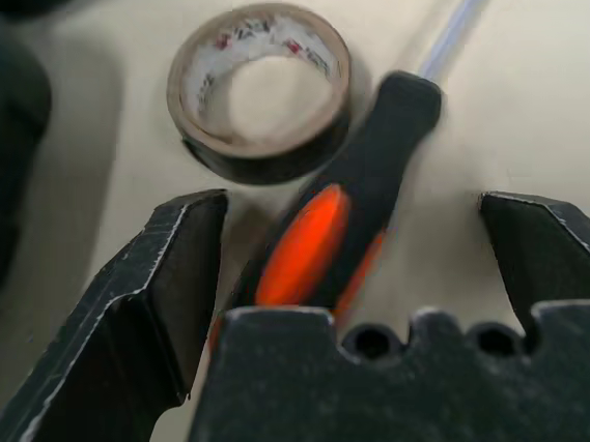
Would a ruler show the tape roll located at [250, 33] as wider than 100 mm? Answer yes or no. No.
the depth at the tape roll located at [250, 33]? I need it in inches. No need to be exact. Somewhere near 5 in.
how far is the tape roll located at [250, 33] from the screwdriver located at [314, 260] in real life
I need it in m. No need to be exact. I'd say 0.07 m.
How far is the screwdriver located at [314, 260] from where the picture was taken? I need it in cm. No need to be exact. Approximately 9 cm.
